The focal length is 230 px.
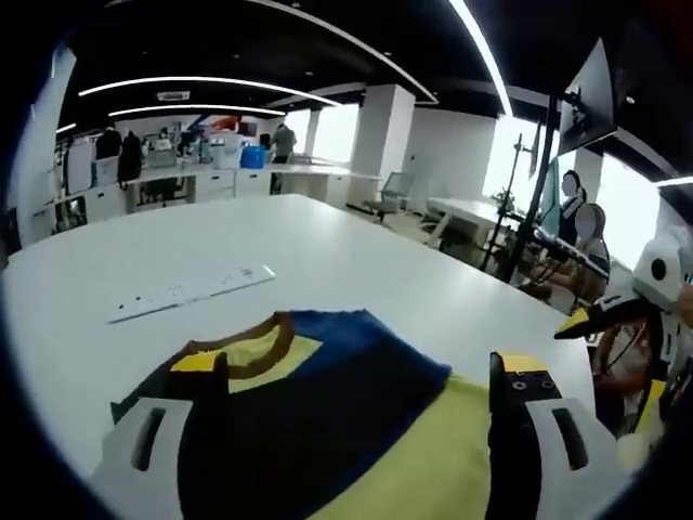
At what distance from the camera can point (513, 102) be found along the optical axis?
2509 mm

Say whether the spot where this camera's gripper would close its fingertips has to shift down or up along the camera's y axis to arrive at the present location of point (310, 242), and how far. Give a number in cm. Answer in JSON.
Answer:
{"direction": "up", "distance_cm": 8.9}

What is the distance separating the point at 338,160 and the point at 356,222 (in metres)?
4.823

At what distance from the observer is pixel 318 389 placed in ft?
0.631

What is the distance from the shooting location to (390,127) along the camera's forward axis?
11.809 feet

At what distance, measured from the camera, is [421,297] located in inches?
15.29

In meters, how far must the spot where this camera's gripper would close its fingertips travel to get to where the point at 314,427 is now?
0.102

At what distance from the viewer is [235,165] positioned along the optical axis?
196.4 cm

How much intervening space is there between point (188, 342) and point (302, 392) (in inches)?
5.69

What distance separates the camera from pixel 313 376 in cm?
20.6

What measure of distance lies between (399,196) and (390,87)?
228.9cm

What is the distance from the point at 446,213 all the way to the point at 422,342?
189.5 centimetres

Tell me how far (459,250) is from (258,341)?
251.5cm

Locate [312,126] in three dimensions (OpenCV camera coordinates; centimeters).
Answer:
(-118.4, -354.9, 535.9)

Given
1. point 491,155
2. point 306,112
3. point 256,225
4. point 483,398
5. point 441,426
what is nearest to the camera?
point 441,426

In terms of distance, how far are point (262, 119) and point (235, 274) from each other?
705.5 cm

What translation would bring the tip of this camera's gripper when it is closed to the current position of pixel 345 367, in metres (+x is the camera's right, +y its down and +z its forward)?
(-0.009, 0.064, 0.098)

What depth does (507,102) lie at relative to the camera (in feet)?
7.987

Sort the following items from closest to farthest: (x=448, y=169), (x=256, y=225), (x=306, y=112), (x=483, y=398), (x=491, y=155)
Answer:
(x=483, y=398) < (x=256, y=225) < (x=491, y=155) < (x=448, y=169) < (x=306, y=112)

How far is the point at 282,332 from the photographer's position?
0.255 meters

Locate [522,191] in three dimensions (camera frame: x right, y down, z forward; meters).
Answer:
(2.852, -1.157, 3.070)

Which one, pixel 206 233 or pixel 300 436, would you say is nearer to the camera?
pixel 300 436

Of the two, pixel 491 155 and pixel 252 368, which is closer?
pixel 252 368

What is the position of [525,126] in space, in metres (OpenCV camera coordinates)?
(3.161, -2.472, 2.869)

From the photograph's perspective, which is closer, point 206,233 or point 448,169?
point 206,233

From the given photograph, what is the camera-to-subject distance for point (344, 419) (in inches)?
6.51

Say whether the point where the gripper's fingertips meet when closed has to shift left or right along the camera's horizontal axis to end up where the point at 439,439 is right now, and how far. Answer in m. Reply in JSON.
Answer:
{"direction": "right", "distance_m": 0.079}
